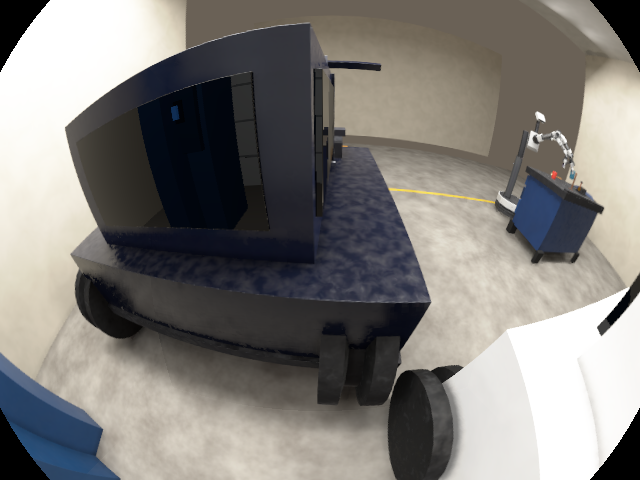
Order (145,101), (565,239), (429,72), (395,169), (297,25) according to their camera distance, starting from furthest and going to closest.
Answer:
(429,72)
(395,169)
(565,239)
(145,101)
(297,25)

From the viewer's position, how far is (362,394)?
2.241ft

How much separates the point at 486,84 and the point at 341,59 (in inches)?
203.01

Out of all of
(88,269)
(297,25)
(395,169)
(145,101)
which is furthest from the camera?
(395,169)

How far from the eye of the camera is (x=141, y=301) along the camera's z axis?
2.378 feet

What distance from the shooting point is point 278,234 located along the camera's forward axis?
589mm

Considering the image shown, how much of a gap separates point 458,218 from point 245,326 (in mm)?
2700

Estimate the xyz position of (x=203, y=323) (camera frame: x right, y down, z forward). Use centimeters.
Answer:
(-45.3, 32.5, 72.1)

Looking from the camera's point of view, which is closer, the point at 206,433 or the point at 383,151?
the point at 206,433

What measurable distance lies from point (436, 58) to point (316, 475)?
345.60 inches

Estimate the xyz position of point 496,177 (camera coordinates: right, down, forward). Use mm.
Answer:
(4464, -1581, 4077)

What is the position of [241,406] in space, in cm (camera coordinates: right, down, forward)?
(-41.8, 88.6, 86.8)

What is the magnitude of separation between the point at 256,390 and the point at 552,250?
326.8cm

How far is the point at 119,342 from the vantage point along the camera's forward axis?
3.340 ft

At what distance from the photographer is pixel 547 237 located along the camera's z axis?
1.45 meters

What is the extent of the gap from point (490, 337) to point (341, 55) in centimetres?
745.2

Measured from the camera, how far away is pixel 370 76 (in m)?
5.31

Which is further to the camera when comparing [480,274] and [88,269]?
[480,274]

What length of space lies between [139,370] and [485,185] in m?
5.64

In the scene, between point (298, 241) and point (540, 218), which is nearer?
point (298, 241)

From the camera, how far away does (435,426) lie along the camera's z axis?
411mm

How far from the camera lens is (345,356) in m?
0.64

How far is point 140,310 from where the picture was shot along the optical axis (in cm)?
79.4
